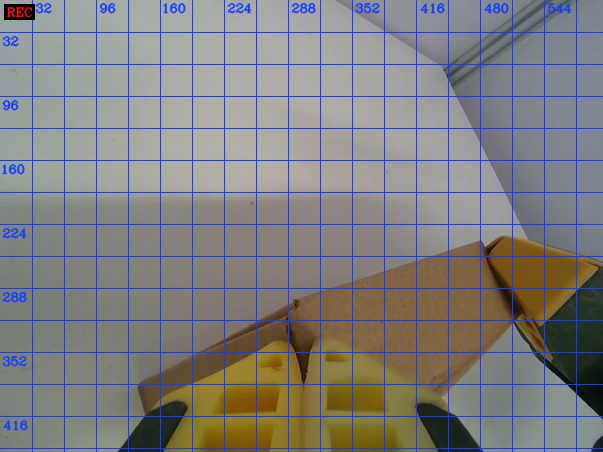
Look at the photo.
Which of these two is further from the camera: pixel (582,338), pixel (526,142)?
Pixel (526,142)
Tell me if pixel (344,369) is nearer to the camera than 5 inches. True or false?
True
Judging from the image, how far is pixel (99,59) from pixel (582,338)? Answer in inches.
Roughly 11.1 inches
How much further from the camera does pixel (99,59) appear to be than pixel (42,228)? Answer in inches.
Roughly 2.0 inches
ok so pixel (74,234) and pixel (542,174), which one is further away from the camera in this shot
Pixel (542,174)
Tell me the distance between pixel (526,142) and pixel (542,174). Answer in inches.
Roughly 2.5 inches
